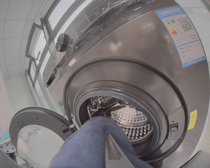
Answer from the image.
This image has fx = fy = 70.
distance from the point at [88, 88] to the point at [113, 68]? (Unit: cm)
9.7 centimeters
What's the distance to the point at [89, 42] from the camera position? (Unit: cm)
15.8 centimeters
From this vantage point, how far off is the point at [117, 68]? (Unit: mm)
157 millimeters
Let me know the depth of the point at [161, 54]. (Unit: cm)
10.8 centimeters
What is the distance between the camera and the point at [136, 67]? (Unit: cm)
13.8 centimeters
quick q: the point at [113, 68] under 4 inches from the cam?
No
